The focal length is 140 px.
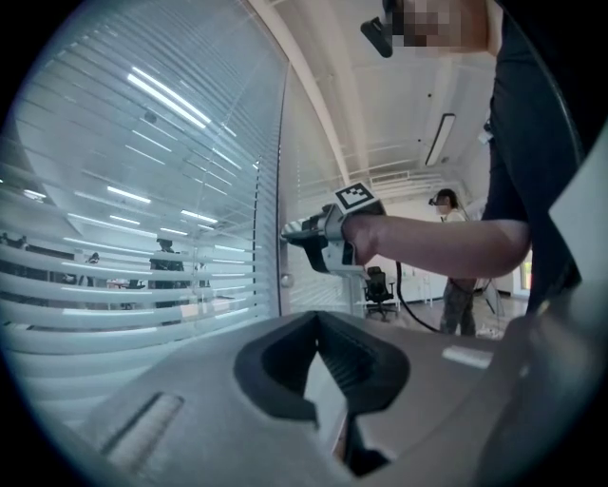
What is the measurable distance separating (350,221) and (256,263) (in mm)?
187

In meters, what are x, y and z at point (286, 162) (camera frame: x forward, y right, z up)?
(0.412, -0.068, 0.241)

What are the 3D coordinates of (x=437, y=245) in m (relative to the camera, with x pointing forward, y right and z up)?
(0.159, 0.179, -0.009)

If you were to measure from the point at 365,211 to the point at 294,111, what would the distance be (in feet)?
2.23

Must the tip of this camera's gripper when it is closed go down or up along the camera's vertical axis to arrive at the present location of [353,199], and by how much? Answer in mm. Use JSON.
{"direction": "up", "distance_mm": 117}

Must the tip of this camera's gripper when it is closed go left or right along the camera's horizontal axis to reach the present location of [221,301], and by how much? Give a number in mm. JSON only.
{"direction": "left", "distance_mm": 138}

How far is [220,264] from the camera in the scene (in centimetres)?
20.0

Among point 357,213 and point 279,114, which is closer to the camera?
point 357,213

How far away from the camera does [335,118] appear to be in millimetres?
2009

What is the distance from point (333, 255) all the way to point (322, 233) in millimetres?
46

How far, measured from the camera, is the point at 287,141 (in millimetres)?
443

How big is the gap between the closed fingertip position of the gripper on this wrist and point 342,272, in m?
0.10

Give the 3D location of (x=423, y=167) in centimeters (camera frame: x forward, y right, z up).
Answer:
(280.1, 286.8, 179.4)

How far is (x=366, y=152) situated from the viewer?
8.845 feet

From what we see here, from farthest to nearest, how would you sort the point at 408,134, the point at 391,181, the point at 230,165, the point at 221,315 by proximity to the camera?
the point at 391,181
the point at 408,134
the point at 230,165
the point at 221,315

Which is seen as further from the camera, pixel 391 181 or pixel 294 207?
pixel 391 181

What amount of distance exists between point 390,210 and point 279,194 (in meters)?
3.67

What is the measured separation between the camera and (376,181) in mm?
3260

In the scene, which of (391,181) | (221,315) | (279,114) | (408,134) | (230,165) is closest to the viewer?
(221,315)

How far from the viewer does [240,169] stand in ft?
0.84

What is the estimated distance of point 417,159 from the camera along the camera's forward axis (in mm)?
2638

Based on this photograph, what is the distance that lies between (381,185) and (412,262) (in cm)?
368.2

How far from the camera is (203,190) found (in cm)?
18.4

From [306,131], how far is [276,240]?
69.7cm

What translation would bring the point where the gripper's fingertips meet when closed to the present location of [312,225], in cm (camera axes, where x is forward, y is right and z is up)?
(13.8, -0.1, 7.7)

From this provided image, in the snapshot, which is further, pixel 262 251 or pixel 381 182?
pixel 381 182

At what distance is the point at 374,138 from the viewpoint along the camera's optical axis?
2321 millimetres
